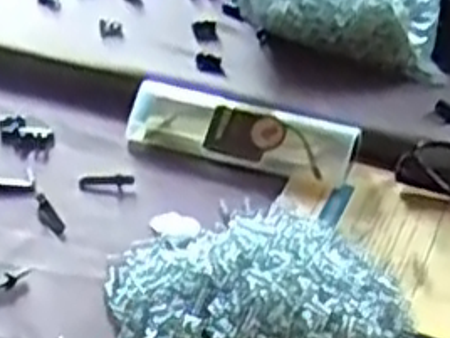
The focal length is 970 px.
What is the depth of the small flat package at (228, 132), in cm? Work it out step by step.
Opposite edges: (131, 110), (352, 160)
Actual span ≈ 15.0 cm
Span in the image = √((352 − 131)² + (160 − 110)²) = 227 px
Distance from the camera = focal length × actual span ÷ span in the image = 970 × 15.0 ÷ 227 = 64.1 cm
